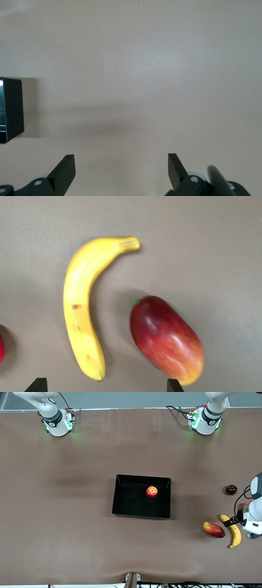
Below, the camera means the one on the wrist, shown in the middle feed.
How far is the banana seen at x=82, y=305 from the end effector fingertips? 11.5 cm
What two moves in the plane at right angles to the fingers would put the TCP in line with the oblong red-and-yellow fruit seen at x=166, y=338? right 6.2 cm, up 2.9 cm
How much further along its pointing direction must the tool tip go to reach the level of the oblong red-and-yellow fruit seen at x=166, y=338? 6.4 cm
